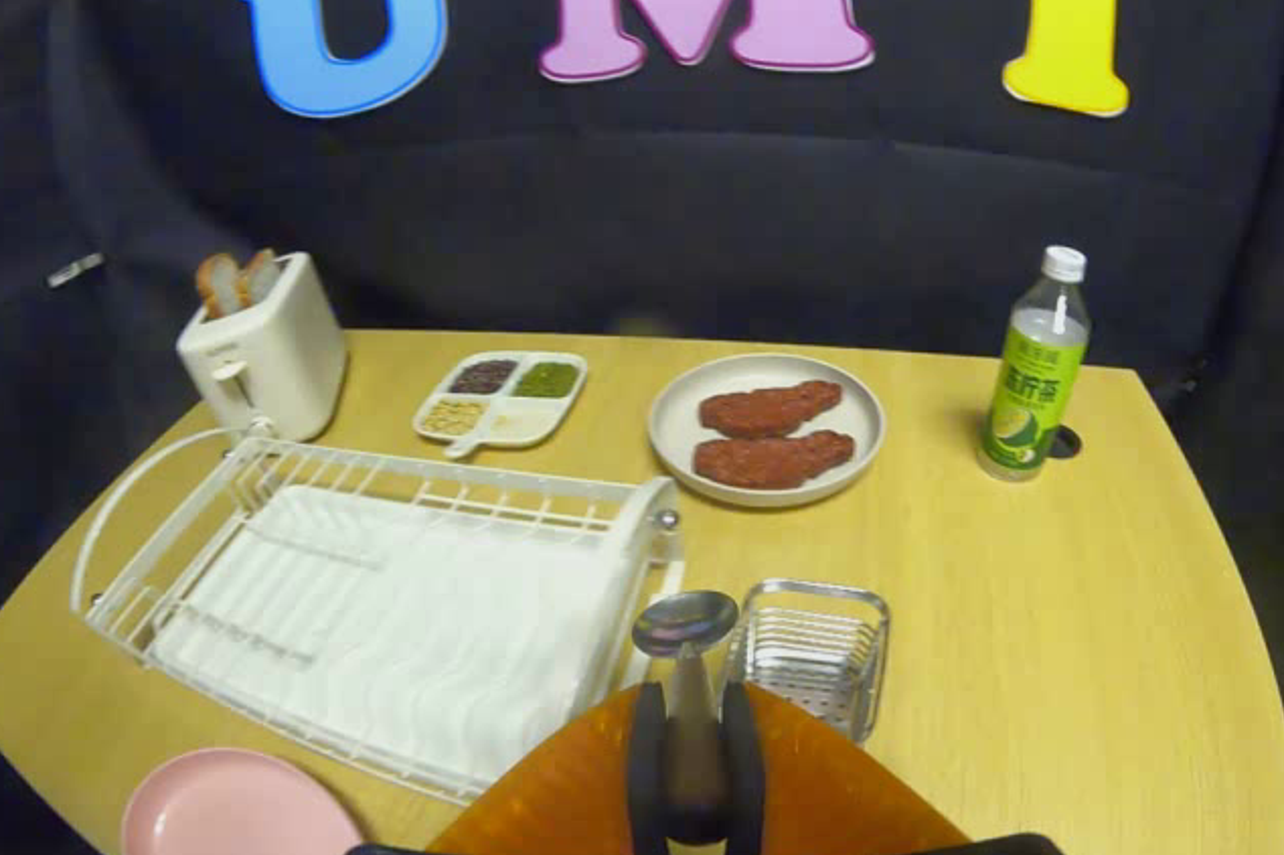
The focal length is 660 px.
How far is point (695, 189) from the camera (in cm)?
69.4
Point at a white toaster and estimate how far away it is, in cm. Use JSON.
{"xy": [266, 343], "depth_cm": 52.0}
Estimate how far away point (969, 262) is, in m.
0.710
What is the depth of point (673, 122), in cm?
64.1
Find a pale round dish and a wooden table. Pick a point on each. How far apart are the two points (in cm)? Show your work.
Pale round dish: at (770, 430), depth ~ 56.4 cm
Wooden table: at (1072, 641), depth ~ 37.0 cm
Offset across the image ~ 24.6 cm
Depth offset = 56.4 - 37.0 = 19.4 cm
Distance = sqrt(offset across the image**2 + depth offset**2) = sqrt(24.6**2 + 19.4**2) = 31.3 cm
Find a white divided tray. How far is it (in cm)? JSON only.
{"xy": [501, 400], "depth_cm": 62.6}
